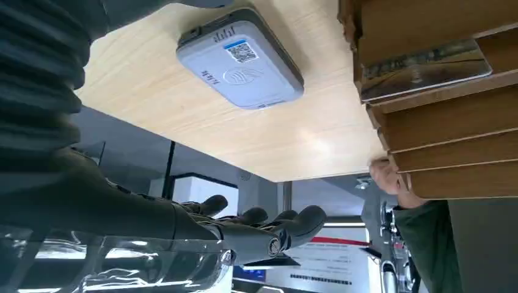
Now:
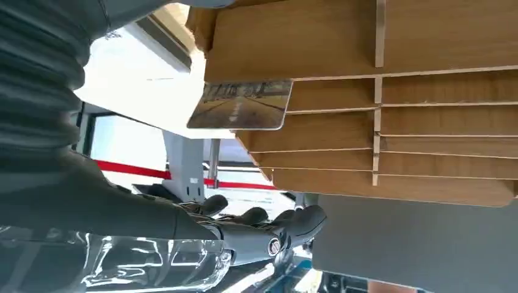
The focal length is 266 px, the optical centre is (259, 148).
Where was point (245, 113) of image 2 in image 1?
[430, 73]
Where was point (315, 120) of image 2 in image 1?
[471, 103]
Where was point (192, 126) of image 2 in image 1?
[369, 97]
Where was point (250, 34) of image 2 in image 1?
[404, 12]
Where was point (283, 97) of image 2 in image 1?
[472, 51]
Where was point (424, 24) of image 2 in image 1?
out of view
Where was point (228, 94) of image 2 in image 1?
[396, 67]
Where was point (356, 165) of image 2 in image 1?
out of view
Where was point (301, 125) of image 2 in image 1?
[453, 112]
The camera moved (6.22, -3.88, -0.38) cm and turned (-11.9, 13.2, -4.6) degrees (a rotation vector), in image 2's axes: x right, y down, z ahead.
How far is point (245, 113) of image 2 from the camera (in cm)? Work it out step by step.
Same point in image 1: (430, 73)
Lens distortion: small
Without the rotation = (430, 73) rotated by (11.9, -13.2, 4.6) degrees = (369, 33)
Parallax in x = 369 − 245 = 124 px
Pixels from centre = 369 − 259 = 110 px
Depth = (focal length × move right − pixels from centre × move ahead) / parallax = (266 × 6.22 − 110 × (-0.38)) / 124 = (1654.52 − (-41.8)) / 124 = 1696.32 / 124 = 13.7 cm
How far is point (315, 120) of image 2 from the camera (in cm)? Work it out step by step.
Same point in image 1: (471, 103)
Lens distortion: small
Without the rotation = (471, 103) rotated by (11.9, -13.2, 4.6) degrees = (397, 68)
Parallax in x = 397 − 315 = 82 px
Pixels from centre = 397 − 259 = 138 px
Depth = (focal length × move right − pixels from centre × move ahead) / parallax = (266 × 6.22 − 138 × (-0.38)) / 82 = (1654.52 − (-52.44)) / 82 = 1706.96 / 82 = 20.8 cm
